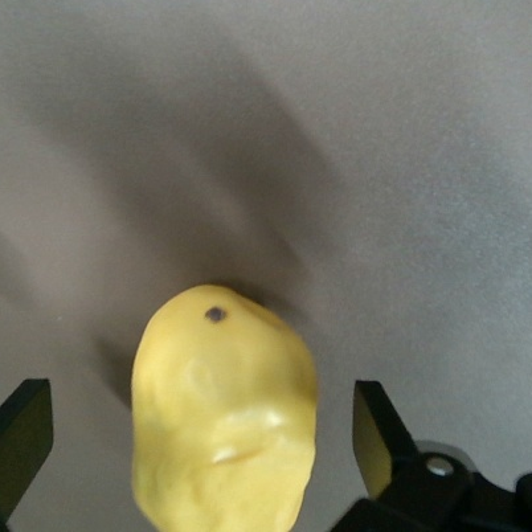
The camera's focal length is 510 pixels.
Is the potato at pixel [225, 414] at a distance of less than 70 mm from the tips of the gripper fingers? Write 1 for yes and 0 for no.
1
